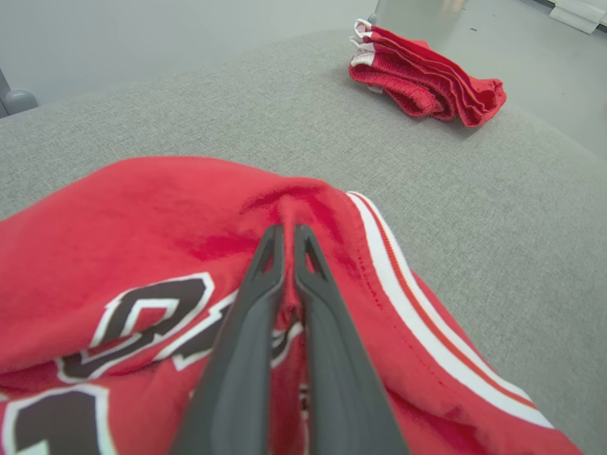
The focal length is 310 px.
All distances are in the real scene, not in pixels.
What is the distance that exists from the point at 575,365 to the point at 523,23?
3.27m

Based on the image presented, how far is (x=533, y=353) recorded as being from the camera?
19.4 cm

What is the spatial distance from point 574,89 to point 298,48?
215.9 centimetres

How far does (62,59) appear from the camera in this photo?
0.43m

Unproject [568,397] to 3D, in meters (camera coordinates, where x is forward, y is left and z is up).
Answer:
(0.187, -0.156, -0.101)

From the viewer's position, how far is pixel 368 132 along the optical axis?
0.28 metres

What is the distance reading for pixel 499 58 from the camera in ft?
6.06

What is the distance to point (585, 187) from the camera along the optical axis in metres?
0.34

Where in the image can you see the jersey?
(128,222)

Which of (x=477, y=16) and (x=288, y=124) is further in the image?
(x=477, y=16)

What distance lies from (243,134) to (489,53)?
2.25m

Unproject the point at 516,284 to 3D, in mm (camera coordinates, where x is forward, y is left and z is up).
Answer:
(221, -148, -39)

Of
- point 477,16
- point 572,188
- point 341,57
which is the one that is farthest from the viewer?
point 477,16

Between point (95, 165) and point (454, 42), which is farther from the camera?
point (454, 42)

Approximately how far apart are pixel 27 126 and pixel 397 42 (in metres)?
0.33

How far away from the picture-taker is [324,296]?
2.97 inches

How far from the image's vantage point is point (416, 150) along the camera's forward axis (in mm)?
283

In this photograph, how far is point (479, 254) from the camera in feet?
0.74
